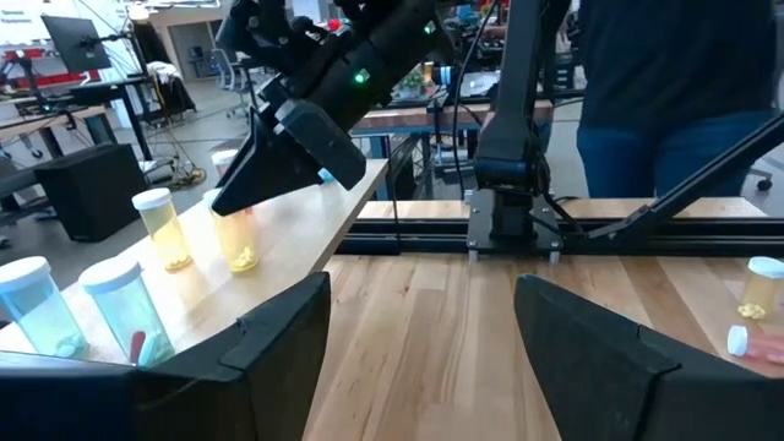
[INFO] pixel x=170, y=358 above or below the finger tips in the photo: Below
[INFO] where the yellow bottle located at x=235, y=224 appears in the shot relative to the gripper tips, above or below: Above
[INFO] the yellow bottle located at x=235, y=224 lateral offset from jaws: Left by 5 inches
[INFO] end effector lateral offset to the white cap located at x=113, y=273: Left by 6 inches
